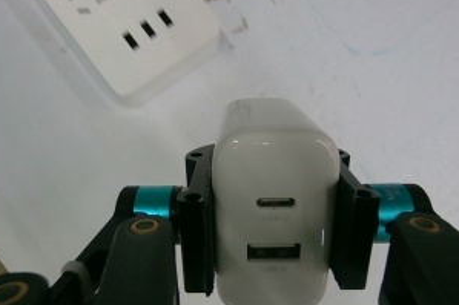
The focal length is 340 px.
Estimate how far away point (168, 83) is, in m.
0.240
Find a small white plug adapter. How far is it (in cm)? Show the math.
Pixel: (275, 164)
Edges: (215, 206), (333, 206)
Apparent size = 333 − 215 = 118 px
Physical size ≈ 3.2 cm
Distance from the camera = focal length × physical size / apparent size = 340 × 3.2 / 118 = 9.2 cm
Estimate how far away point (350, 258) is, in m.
0.087
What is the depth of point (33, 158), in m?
0.233
